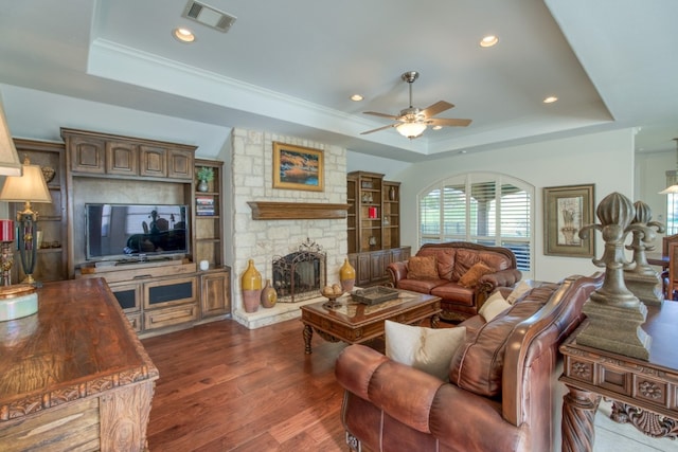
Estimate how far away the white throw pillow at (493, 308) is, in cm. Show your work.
Edge pixels: (481, 317), (505, 298)
Real span ~ 26.5 cm
Span in the image = sqrt((505 - 481)**2 + (317 - 298)**2) = 31 px
Focal length ~ 310 px
Distance = focal length * real span / span in the image = 310 * 26.5 / 31 = 265.0 cm
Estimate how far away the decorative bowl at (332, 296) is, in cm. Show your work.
Edge pixels: (332, 284), (332, 309)
Real span ~ 26.7 cm
Span in the image = 309 - 284 = 25 px
Distance = focal length * real span / span in the image = 310 * 26.7 / 25 = 331.1 cm
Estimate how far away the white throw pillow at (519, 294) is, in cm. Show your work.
Edge pixels: (507, 301), (529, 282)
Real span ~ 27.5 cm
Span in the image = sqrt((529 - 507)**2 + (301 - 282)**2) = 29 px
Distance = focal length * real span / span in the image = 310 * 27.5 / 29 = 294.0 cm
